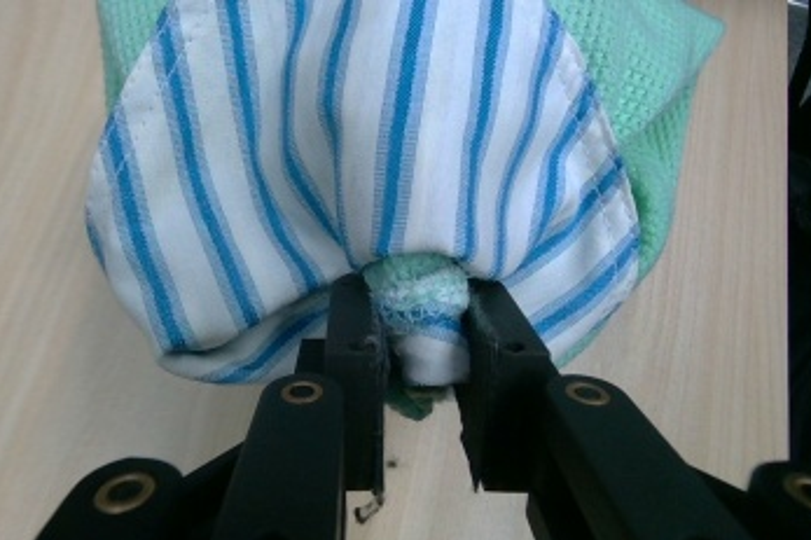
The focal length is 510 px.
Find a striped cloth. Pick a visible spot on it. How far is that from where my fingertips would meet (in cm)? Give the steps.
Where the fingertips would meet: pixel (415, 309), depth ≈ 11.2 cm
Striped cloth: pixel (342, 134), depth ≈ 8.3 cm
Forward = object depth - fingertip depth = 8.3 - 11.2 = -2.9 cm
Right of the fingertips ≈ -1.5 cm
Down from the fingertips ≈ -3.1 cm
Total distance = √(forward² + right² + down²) = √((-2.9)² + (-1.5)² + (-3.1)²) = 4.5 cm
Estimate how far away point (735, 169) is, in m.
0.23
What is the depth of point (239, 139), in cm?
9.4
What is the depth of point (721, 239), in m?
0.22
